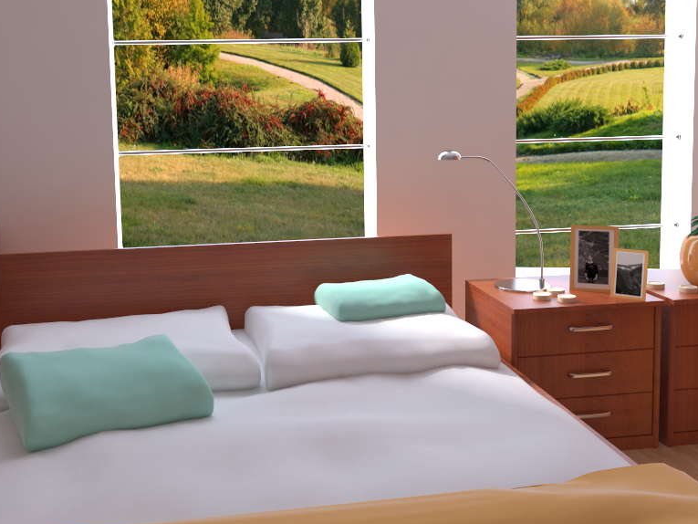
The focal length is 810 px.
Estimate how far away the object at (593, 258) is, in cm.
236.2
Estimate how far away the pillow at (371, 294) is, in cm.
235.8
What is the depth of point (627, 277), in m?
2.253
